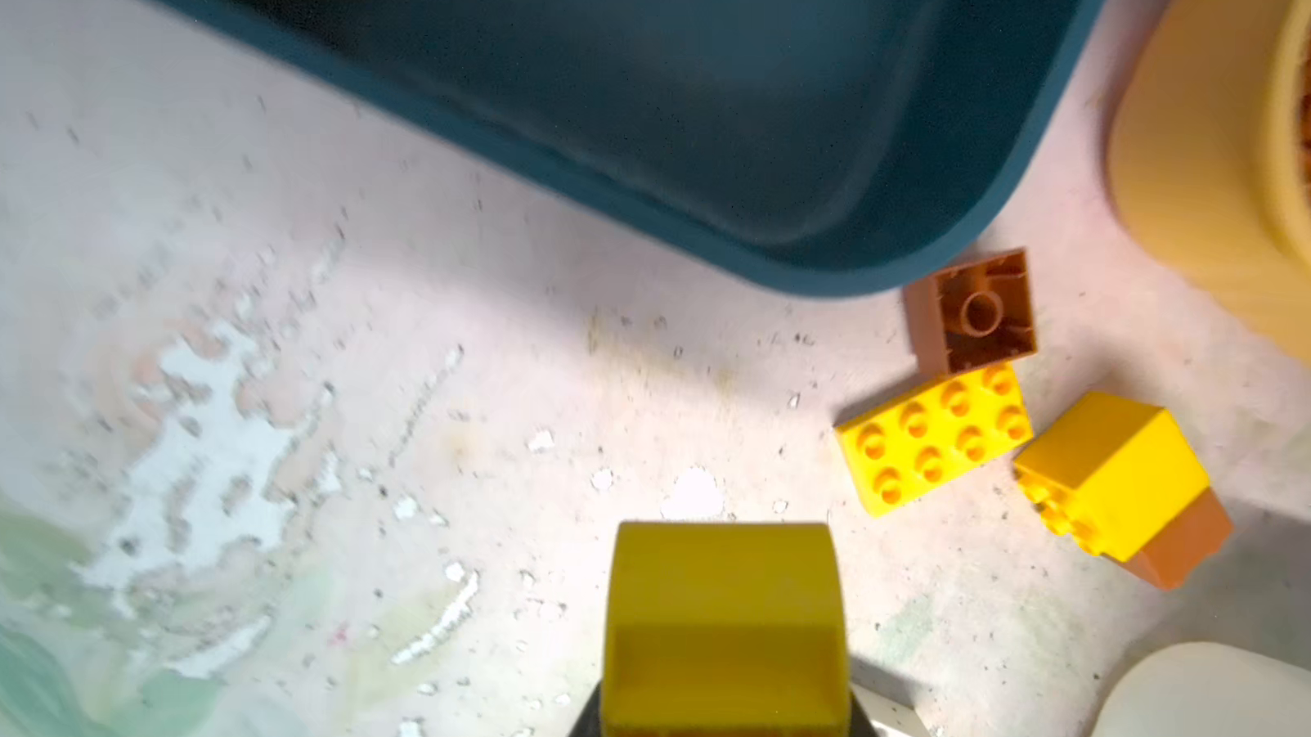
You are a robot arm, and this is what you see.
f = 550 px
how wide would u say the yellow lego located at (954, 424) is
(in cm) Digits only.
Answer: 3.3
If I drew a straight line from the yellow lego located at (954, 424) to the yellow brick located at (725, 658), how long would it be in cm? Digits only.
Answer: 14.3
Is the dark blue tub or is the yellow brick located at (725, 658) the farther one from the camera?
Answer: dark blue tub
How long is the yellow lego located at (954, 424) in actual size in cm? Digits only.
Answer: 6.5
